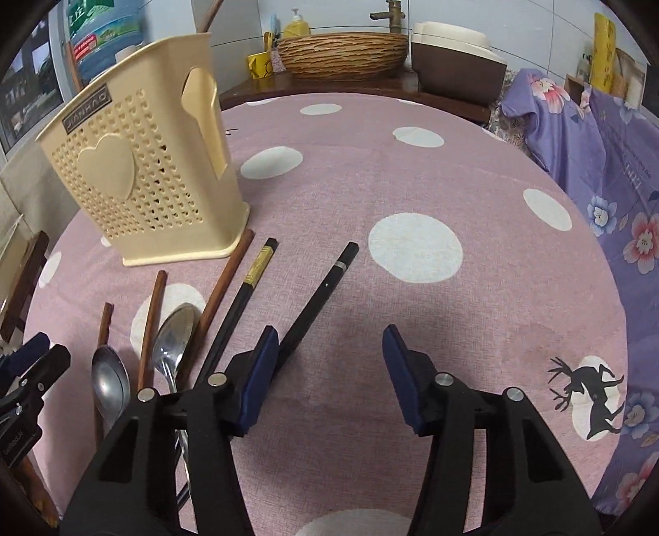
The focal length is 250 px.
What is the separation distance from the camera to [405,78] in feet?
1.847

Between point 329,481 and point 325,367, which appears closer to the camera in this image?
point 329,481

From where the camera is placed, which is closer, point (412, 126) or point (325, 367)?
point (325, 367)

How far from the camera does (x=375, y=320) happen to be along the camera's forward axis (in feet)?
0.468

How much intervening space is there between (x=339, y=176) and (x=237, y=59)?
84.1cm

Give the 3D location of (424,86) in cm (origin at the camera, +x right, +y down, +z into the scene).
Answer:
(21.8, -41.8, 44.9)

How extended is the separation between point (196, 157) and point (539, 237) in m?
0.276

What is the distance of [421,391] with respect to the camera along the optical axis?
7.1 cm

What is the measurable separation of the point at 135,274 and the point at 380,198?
23.0 centimetres

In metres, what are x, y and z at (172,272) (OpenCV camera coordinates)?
(-0.127, 0.005, 0.175)

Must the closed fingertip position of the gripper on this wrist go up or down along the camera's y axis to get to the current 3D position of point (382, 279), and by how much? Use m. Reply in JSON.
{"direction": "up", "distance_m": 0.028}

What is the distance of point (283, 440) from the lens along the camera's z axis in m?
0.104

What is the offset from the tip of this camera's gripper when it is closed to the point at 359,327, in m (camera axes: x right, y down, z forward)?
(0.015, -0.002, 0.011)

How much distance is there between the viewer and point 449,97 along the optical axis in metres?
0.432

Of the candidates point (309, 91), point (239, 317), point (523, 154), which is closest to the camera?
point (239, 317)

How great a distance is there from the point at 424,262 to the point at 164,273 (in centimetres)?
19.5

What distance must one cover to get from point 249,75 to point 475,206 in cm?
96.9

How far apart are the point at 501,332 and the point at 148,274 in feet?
0.881

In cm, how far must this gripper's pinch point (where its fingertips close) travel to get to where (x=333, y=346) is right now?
0.9

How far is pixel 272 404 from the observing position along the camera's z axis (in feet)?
0.379

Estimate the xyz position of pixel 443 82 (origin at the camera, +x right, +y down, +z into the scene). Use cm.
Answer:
(24.7, -40.1, 40.4)

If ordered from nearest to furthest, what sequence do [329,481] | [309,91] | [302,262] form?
[329,481] < [302,262] < [309,91]

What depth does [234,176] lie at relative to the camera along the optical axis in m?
0.181

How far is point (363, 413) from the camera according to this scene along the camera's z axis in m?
0.110

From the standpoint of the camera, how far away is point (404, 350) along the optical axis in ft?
0.309

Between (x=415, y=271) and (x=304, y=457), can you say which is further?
(x=415, y=271)

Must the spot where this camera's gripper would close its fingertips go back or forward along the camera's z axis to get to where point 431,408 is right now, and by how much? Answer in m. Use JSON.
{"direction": "back", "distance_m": 0.063}
